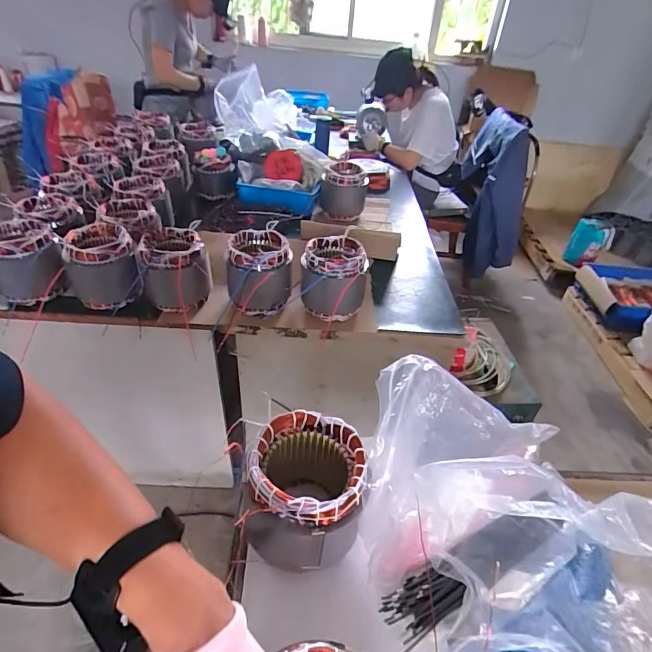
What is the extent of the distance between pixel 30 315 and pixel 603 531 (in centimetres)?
120.7

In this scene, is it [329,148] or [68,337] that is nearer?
[68,337]

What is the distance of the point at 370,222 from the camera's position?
1.61 metres

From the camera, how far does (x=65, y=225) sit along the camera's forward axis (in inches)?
44.44

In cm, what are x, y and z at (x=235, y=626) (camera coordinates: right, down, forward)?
(-6.2, 20.4, 28.8)

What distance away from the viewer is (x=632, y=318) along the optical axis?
234.2 centimetres

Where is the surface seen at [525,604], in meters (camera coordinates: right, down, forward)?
(0.222, 0.309, 0.471)

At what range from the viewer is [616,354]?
2.29 m

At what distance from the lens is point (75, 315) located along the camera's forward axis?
1.06m

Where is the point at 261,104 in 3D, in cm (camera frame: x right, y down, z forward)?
(-30.0, -102.7, 196.6)

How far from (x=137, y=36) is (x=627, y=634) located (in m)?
2.89

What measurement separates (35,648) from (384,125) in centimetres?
268.3

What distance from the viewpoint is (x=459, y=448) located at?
52.7 centimetres

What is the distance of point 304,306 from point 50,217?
70.8cm

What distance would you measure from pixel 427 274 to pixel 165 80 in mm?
1935

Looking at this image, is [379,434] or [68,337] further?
[68,337]

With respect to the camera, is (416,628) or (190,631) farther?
(416,628)

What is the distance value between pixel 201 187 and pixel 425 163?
128.4cm

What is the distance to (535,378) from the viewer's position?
2355 mm

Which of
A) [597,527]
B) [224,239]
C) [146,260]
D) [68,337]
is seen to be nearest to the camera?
[597,527]

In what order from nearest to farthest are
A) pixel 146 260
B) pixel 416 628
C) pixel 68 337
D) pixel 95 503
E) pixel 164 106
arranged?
pixel 95 503, pixel 416 628, pixel 146 260, pixel 68 337, pixel 164 106

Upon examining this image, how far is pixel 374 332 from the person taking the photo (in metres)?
1.07

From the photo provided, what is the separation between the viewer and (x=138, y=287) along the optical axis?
3.398 ft
